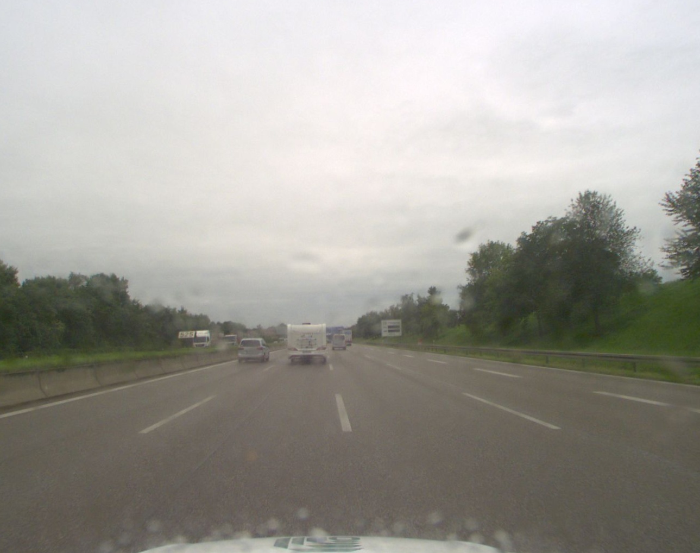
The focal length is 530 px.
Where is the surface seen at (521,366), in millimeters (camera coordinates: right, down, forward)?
(8561, 4572, 26974)

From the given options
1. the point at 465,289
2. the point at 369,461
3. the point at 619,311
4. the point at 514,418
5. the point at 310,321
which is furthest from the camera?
the point at 465,289

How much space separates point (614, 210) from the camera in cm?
4790

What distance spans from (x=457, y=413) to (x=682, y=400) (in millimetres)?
5815

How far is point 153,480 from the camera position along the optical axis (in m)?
5.41

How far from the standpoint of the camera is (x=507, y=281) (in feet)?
207

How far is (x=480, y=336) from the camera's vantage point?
80091 mm

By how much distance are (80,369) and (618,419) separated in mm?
14570

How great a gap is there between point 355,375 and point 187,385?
293 inches

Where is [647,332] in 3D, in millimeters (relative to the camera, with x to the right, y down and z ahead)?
(21449, 4164, 39902)

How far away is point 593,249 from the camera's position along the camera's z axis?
47.3m

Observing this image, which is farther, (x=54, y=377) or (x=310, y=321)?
(x=310, y=321)

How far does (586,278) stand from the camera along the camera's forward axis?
4636 cm

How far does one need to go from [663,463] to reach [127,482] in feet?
20.1

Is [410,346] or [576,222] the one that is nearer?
[576,222]

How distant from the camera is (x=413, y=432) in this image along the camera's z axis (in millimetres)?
8385

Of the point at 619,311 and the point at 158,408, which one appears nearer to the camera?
the point at 158,408

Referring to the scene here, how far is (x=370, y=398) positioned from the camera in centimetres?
1317

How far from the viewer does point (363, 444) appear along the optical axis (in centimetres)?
739

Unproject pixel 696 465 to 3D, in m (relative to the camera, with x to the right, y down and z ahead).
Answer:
(3.99, 2.18, 6.24)

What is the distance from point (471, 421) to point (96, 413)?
7.70 m

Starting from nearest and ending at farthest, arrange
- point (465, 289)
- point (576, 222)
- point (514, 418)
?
point (514, 418) → point (576, 222) → point (465, 289)

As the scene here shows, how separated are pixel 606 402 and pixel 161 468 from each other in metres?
10.3
